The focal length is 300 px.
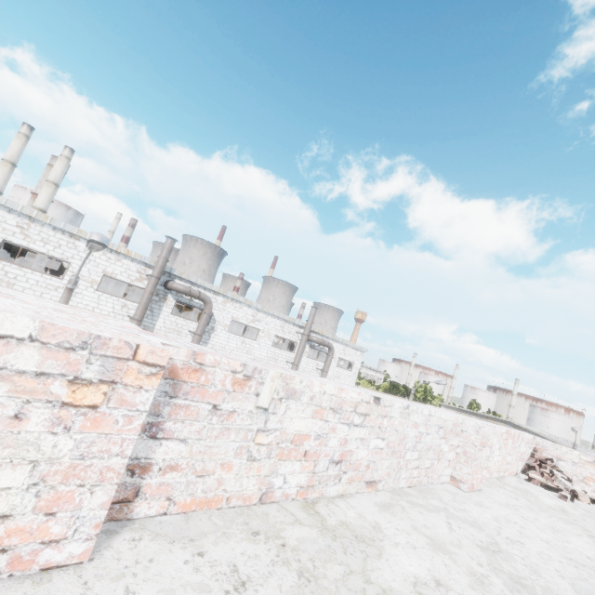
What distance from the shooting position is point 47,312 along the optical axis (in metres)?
1.12

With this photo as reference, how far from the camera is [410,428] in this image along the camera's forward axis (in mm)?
2922

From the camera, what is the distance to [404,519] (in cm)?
230

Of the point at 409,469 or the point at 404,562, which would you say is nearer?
the point at 404,562

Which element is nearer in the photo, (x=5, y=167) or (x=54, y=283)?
(x=54, y=283)

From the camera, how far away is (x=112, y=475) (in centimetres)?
111

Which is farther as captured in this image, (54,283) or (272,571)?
(54,283)

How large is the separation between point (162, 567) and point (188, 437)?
0.48m

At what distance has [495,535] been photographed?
2568 millimetres

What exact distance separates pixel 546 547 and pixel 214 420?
11.0 feet

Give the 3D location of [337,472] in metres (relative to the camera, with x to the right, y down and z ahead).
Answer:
(0.30, 1.33, 2.26)

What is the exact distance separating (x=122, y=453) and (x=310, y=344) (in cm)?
2795

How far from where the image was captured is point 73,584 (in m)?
1.00

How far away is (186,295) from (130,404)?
1981 centimetres

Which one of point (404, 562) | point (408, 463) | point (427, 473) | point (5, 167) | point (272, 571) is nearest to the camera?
point (272, 571)

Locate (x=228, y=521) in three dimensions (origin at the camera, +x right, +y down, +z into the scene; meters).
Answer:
(-0.37, 1.19, 1.58)

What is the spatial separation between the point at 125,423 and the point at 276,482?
1159 mm

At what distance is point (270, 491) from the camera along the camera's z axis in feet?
6.11

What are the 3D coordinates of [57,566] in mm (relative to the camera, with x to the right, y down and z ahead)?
(-830, 929, 1027)

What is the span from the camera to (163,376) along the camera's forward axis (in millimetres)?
1388

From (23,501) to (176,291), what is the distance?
19825 millimetres

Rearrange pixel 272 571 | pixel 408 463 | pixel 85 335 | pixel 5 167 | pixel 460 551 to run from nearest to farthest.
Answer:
1. pixel 85 335
2. pixel 272 571
3. pixel 460 551
4. pixel 408 463
5. pixel 5 167

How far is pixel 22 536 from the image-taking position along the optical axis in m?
0.96
